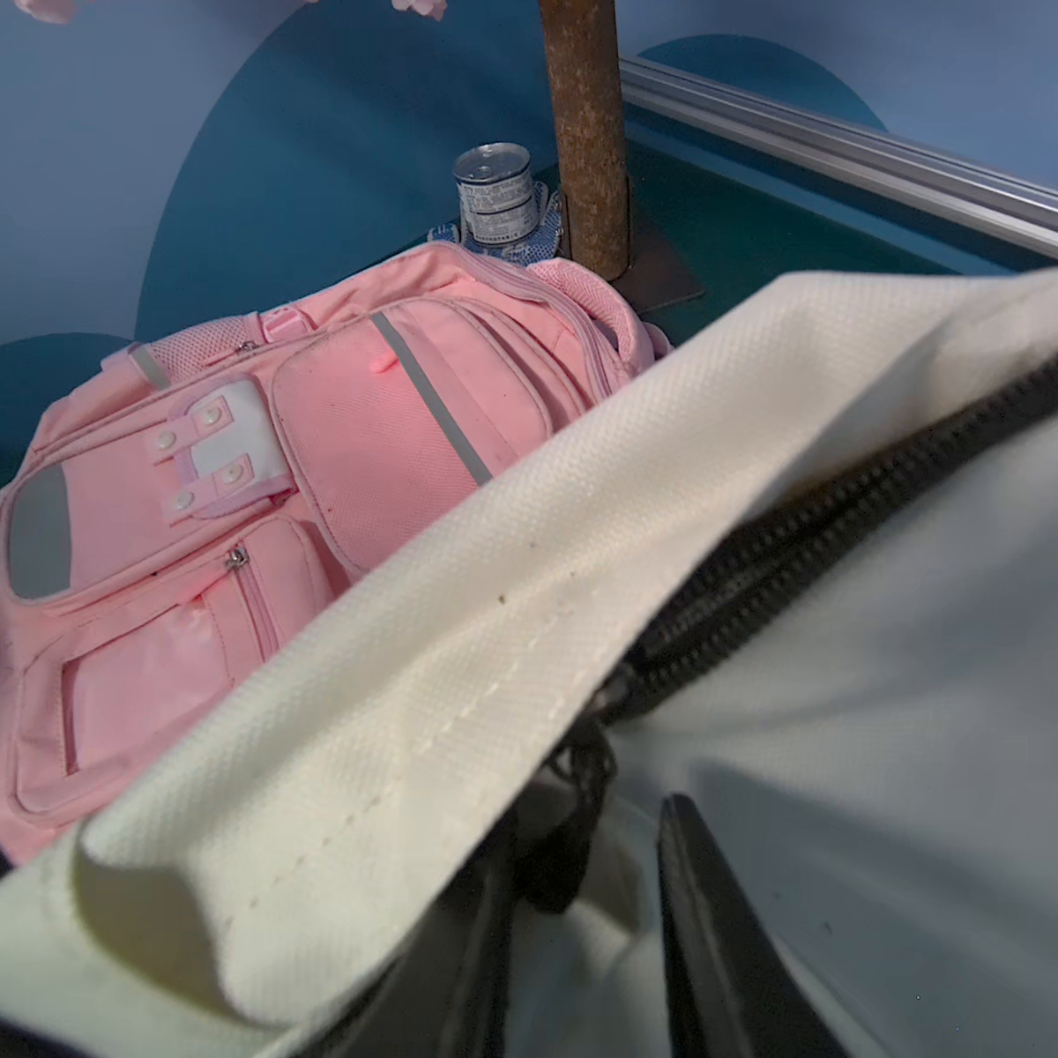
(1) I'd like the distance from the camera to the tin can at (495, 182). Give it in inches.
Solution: 22.4 in
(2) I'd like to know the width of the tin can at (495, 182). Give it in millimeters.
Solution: 74 mm
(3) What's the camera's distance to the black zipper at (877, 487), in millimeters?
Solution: 97 mm
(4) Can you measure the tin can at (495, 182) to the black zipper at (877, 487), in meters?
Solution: 0.566 m
